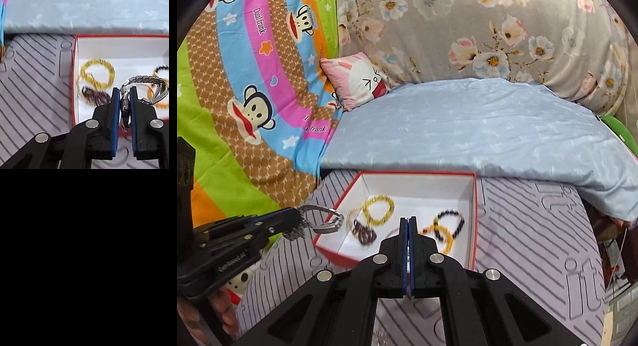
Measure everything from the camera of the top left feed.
| depth at pixel 135,43 | 32.4 cm. |
| closer: pixel 154,19 or the striped mat at pixel 30,89 | The striped mat at pixel 30,89. |
| camera proximity pixel 151,140 vs pixel 20,101 | Pixel 151,140. |
| est. distance the striped mat at pixel 30,89 to pixel 135,43 | 23.4 cm. |
| pixel 65,73 observed depth | 33.5 cm. |
